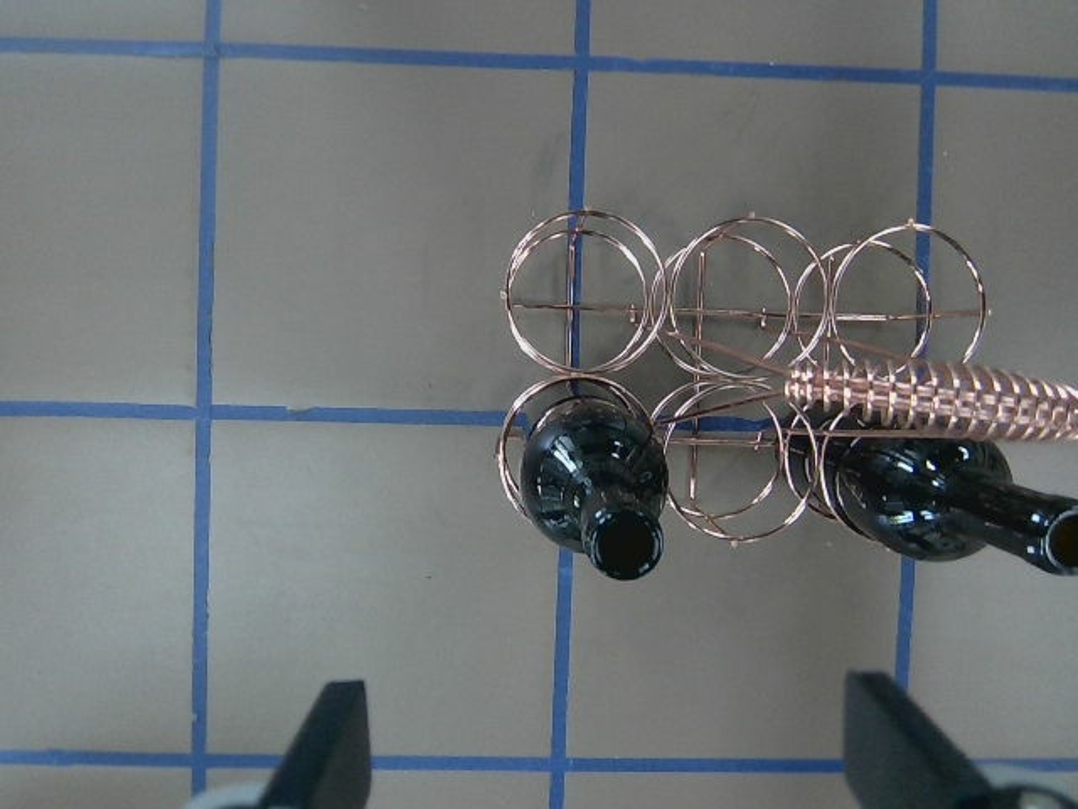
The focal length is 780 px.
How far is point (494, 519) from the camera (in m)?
0.532
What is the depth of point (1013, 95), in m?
0.531
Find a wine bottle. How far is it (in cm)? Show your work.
Pixel: (593, 471)
Edge pixels: (563, 545), (643, 418)
Size in the image = sqrt((643 - 563)**2 + (545 - 418)**2) = 150 px
Actual size ~ 7.3 cm
Distance from the camera = focal length * actual size / size in the image = 780 * 7.3 / 150 = 38.0 cm
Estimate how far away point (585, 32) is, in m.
0.520
